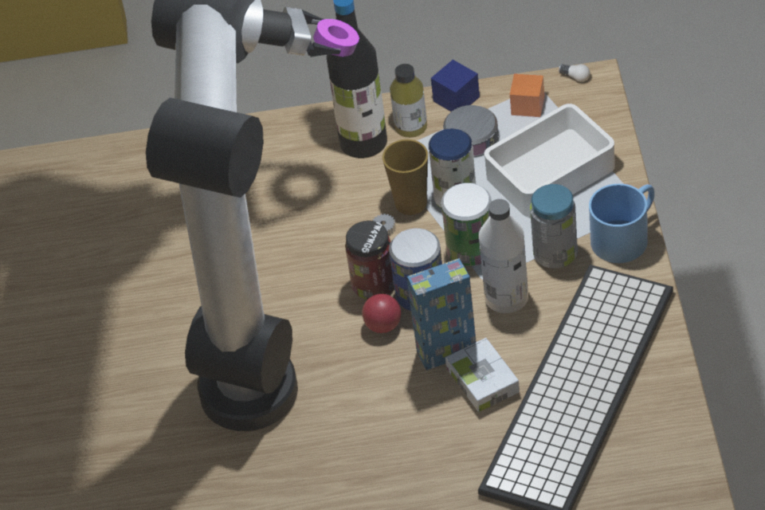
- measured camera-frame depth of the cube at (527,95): 3.73 metres
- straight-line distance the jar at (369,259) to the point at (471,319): 0.18 metres
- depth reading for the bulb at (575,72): 3.79 metres
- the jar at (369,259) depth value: 3.48 metres
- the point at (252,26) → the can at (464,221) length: 0.43 metres
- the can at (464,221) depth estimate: 3.49 metres
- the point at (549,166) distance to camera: 3.69 metres
